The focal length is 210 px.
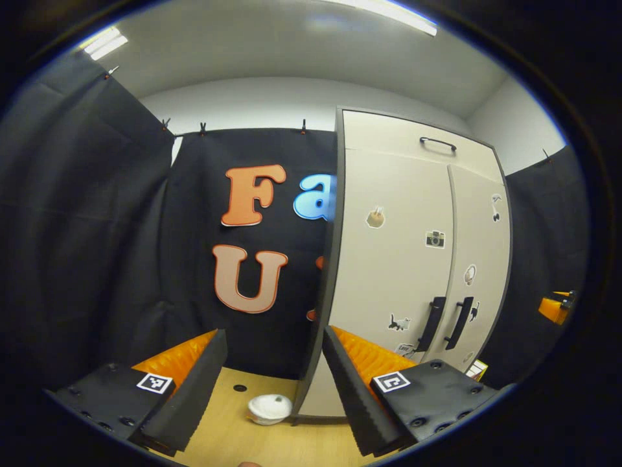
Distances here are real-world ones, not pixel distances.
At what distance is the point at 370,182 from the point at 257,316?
74.6 centimetres

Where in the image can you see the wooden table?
(249, 441)

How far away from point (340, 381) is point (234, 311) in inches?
34.37

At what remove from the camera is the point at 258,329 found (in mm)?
811

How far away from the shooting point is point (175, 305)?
77.1 cm

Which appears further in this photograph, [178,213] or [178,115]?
[178,115]

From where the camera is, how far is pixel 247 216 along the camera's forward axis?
2.883 feet

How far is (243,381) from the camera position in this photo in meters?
0.69

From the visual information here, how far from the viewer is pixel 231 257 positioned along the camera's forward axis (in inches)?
33.41

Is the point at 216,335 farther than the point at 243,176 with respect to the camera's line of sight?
No

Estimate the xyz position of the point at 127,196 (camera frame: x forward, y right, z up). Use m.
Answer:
(0.607, -0.760, 0.189)

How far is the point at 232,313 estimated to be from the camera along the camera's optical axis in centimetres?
82.4

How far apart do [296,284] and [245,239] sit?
0.31 m

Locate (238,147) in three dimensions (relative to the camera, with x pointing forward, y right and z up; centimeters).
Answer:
(96.6, -36.8, 52.4)

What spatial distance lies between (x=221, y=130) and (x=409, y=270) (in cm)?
120.7

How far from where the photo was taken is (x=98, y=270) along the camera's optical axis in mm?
440

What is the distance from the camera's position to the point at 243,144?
96.7cm

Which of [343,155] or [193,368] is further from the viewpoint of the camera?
[343,155]

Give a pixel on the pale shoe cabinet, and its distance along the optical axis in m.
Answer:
[398,272], 0.444 m
